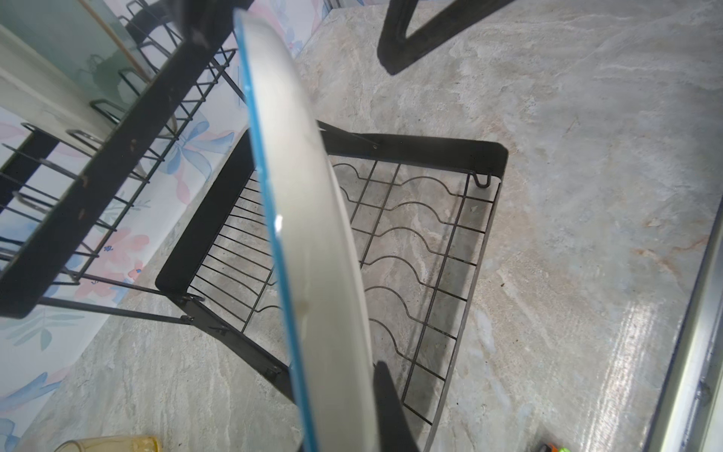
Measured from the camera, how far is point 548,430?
0.209m

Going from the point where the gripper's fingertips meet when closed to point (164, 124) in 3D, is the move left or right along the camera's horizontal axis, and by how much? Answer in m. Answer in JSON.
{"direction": "left", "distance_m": 0.125}

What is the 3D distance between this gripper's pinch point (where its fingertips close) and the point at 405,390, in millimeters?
194

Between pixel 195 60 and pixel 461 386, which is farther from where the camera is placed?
pixel 461 386

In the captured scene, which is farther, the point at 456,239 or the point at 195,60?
the point at 456,239

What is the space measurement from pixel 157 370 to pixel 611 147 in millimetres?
668

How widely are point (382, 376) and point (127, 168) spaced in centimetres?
18.4

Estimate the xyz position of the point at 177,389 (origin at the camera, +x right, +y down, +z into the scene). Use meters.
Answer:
(-0.260, 0.213, 0.368)

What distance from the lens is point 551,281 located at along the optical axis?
0.248 m

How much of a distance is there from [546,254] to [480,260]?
2.59 inches

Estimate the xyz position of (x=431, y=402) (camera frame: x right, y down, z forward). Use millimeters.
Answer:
(73, 155, 246)

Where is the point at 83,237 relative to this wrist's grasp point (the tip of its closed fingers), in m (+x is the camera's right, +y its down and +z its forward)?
(-0.156, -0.048, 0.051)

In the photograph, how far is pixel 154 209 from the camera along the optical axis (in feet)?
1.736

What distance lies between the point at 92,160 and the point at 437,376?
0.965ft

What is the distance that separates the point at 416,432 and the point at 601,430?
14.6cm

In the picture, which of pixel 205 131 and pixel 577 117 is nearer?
pixel 577 117

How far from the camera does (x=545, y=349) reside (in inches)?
9.05

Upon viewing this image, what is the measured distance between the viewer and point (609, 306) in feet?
0.737

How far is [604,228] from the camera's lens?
0.248 meters

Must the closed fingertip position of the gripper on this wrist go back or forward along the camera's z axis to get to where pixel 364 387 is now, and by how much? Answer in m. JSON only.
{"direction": "back", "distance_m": 0.029}

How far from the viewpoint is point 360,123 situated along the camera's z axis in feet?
1.431

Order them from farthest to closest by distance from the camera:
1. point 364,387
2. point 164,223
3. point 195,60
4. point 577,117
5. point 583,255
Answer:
point 164,223 > point 577,117 > point 583,255 > point 195,60 > point 364,387

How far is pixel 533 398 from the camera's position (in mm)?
220

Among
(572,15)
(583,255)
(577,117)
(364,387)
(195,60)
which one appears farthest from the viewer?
(572,15)

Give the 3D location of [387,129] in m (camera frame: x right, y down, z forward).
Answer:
(0.050, -0.154, 0.407)

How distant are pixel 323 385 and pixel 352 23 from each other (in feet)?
2.318

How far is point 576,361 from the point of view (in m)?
0.219
